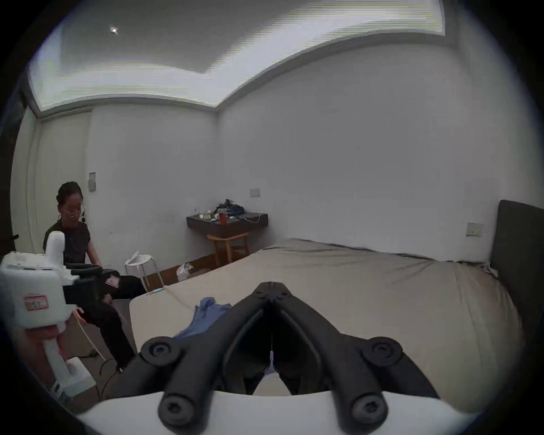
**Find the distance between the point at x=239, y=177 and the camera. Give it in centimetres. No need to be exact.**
It's roughly 201 centimetres from the lens.

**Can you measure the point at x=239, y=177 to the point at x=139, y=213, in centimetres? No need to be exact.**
About 136 centimetres, straight-line.

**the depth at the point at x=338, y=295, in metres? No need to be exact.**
It's about 0.68 metres away.

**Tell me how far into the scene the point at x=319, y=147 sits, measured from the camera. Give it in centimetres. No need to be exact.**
Approximately 128 centimetres.

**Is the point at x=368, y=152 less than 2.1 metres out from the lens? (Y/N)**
Y

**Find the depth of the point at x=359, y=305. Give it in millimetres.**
Maybe 583 millimetres.

